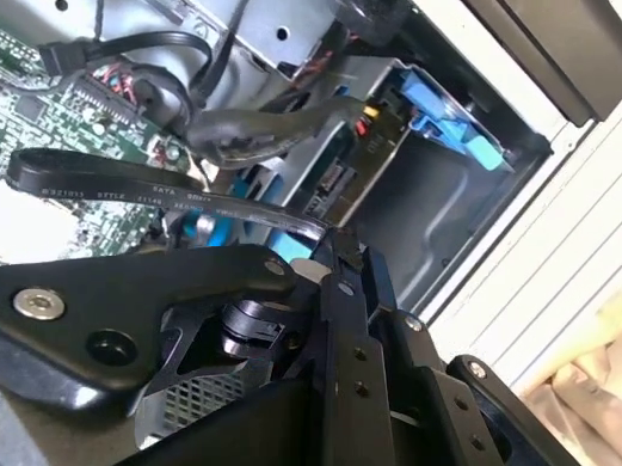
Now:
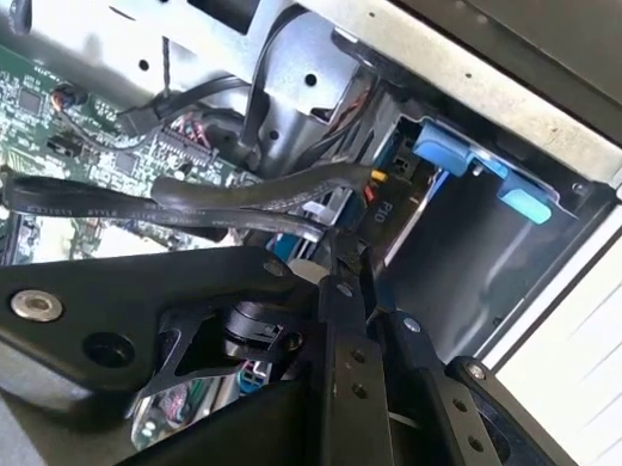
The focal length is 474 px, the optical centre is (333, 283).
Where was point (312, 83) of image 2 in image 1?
[283, 37]
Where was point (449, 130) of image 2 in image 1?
[430, 81]
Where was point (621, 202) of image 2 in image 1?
[553, 153]
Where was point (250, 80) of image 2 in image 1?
[222, 23]
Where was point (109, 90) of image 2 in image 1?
[13, 22]
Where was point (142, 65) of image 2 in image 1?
[60, 4]
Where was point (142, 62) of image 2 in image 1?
[60, 1]
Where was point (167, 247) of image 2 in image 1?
[72, 211]
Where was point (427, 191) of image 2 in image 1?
[401, 137]
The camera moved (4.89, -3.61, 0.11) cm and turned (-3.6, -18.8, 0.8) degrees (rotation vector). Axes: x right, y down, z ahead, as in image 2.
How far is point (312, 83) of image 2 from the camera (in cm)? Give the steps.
Match in image 1: (283, 37)
Lens distortion: small
Corrected for the turn = (283, 37) rotated by (3.6, 18.8, -0.8) degrees = (438, -8)
Shift in x = 438 − 312 = 126 px
Pixels from centre = 438 − 333 = 105 px
Depth = (focal length × move right − pixels from centre × move ahead) ÷ shift = (474 × 4.89 − 105 × 0.11) ÷ 126 = (2317.86 − 11.55) ÷ 126 = 2306.31 ÷ 126 = 18.3 cm
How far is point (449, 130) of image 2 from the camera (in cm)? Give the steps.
Match in image 1: (430, 81)
Lens distortion: small
Corrected for the turn = (430, 81) rotated by (3.6, 18.8, -0.8) degrees = (614, 11)
Shift in x = 614 − 449 = 165 px
Pixels from centre = 614 − 333 = 281 px
Depth = (focal length × move right − pixels from centre × move ahead) ÷ shift = (474 × 4.89 − 281 × 0.11) ÷ 165 = (2317.86 − 30.91) ÷ 165 = 2286.95 ÷ 165 = 13.9 cm
